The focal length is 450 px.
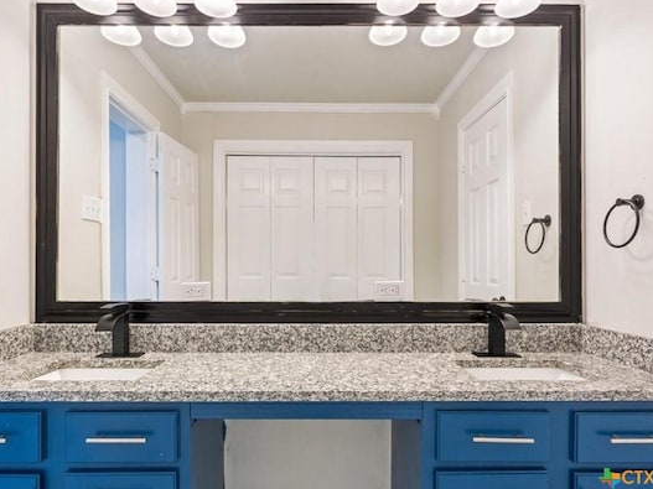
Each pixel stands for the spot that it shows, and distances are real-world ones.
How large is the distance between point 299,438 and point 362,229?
0.93 metres

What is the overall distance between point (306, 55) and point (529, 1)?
0.82 m

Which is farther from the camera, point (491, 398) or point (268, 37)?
point (268, 37)

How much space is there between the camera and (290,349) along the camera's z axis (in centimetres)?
170

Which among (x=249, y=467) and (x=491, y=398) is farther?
(x=249, y=467)

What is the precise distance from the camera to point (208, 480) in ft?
4.88

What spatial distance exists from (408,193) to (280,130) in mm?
571

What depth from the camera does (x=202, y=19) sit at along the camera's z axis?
5.67 feet

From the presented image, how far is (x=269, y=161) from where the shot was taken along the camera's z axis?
1793 millimetres

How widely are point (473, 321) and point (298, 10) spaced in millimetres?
1387

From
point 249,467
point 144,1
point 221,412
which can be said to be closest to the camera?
point 221,412

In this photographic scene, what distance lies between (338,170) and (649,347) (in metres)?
1.19

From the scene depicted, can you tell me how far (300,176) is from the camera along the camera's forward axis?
179cm

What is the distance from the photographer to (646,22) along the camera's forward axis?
56.2 inches

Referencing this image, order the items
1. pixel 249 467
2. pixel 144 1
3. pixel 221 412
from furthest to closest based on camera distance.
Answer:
1. pixel 249 467
2. pixel 144 1
3. pixel 221 412

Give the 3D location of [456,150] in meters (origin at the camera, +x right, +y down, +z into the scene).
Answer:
(0.52, -0.38, 1.83)

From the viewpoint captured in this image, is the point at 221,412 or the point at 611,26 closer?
the point at 221,412

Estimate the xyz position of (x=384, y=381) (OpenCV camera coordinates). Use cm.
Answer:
(17, 39, 130)

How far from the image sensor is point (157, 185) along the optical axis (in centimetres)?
179

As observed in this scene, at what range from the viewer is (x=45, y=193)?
5.50ft

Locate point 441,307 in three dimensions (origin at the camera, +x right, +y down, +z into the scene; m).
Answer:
(0.45, 0.24, 1.76)

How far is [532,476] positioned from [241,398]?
0.81 meters

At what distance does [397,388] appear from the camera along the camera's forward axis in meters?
1.24
